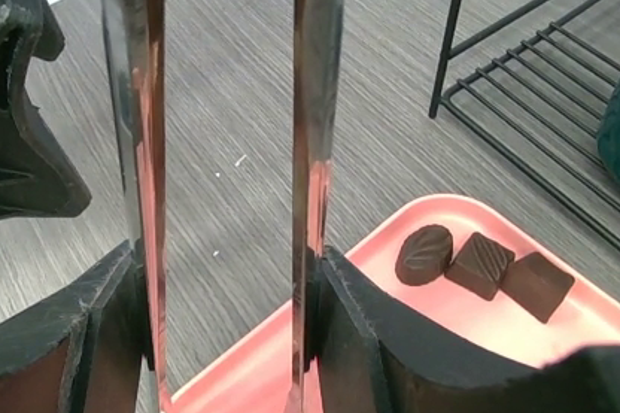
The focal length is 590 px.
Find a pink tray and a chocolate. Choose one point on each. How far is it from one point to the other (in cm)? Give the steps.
Pink tray: pixel (230, 407), depth: about 28.3 cm
Chocolate: pixel (425, 254), depth: about 29.9 cm
Gap across the image: about 12.4 cm
Depth gap = 29.9 - 28.3 = 1.6 cm
Distance = sqrt(gap across the image^2 + depth gap^2) = sqrt(12.4^2 + 1.6^2) = 12.5 cm
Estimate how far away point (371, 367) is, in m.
0.08
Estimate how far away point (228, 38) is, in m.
0.44
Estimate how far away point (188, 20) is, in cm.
45.6
